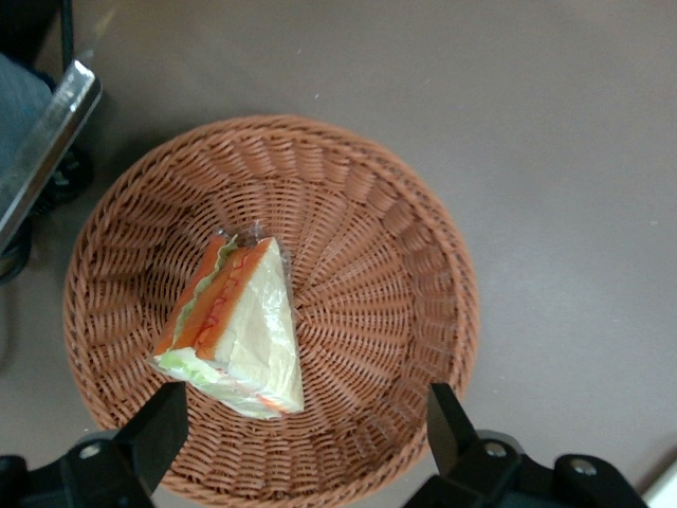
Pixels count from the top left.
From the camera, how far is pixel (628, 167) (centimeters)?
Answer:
33.8 cm.
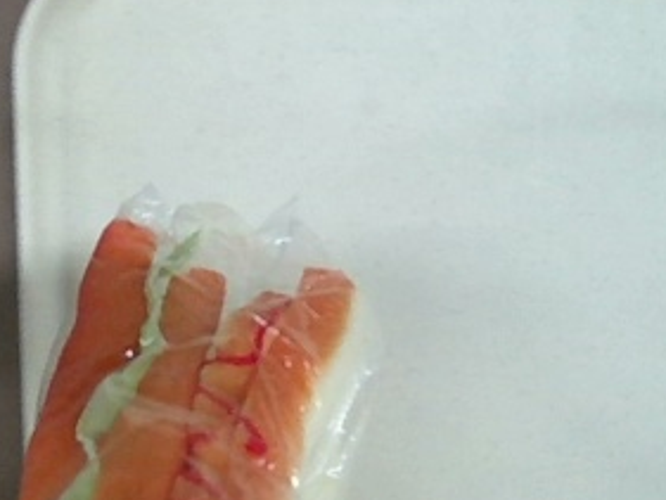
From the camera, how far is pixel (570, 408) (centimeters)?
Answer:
26.2 cm.
